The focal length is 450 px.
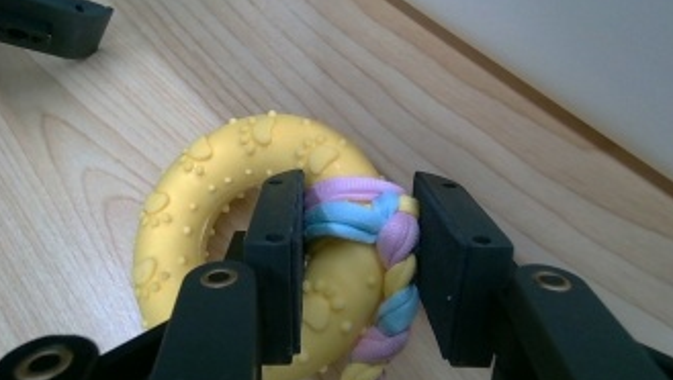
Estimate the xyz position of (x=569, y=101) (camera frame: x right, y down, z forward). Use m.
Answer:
(0.065, -0.025, 0.125)

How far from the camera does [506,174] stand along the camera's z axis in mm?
137

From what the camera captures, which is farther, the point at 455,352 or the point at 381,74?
the point at 381,74

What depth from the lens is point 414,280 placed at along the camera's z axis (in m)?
0.096

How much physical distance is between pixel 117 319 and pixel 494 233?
0.358ft

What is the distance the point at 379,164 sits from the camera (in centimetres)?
14.1

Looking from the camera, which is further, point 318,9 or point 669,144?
point 318,9

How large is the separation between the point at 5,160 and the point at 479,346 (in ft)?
0.534

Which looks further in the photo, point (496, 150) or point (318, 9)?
point (318, 9)

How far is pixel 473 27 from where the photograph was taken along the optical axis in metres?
0.132

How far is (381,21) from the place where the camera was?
0.162 meters

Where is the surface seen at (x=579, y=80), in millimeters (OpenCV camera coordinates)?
(63, -28, 117)

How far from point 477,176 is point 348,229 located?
0.062 meters

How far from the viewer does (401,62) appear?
15.4cm

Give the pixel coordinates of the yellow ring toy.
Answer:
[228,215]

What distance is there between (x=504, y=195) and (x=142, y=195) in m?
0.114

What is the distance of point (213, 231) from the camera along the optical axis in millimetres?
124

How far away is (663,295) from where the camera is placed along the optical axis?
0.121 m
